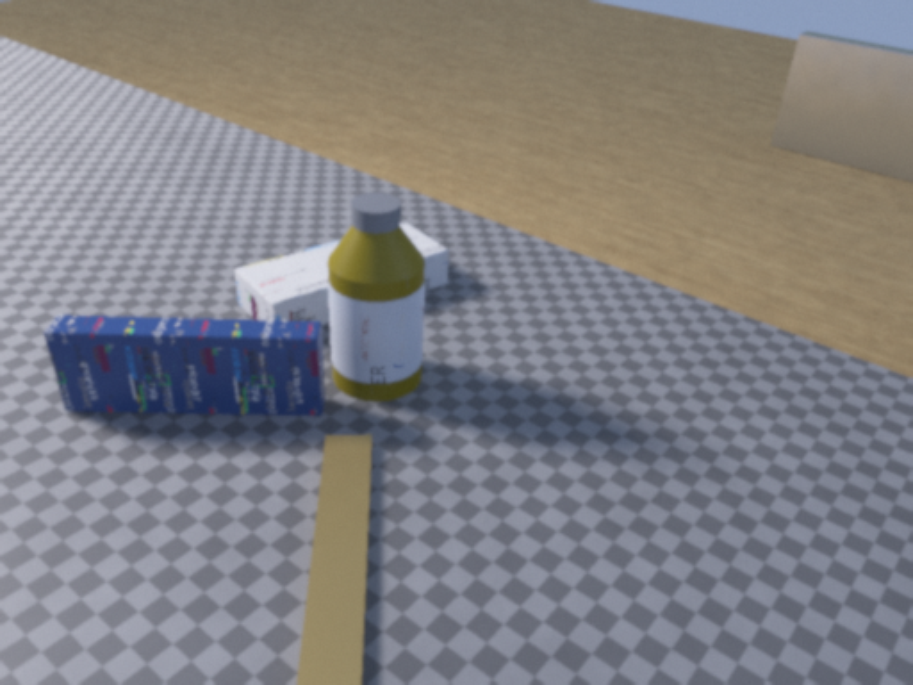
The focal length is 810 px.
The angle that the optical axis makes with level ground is 33 degrees.
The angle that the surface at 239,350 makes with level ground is 90 degrees.
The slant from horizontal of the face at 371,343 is 90 degrees.
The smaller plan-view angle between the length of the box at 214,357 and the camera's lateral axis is 1 degree.
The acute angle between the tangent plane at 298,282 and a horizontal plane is 0 degrees.
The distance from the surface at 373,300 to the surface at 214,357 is 10.2 cm.
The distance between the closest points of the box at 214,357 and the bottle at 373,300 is 1.2 cm.
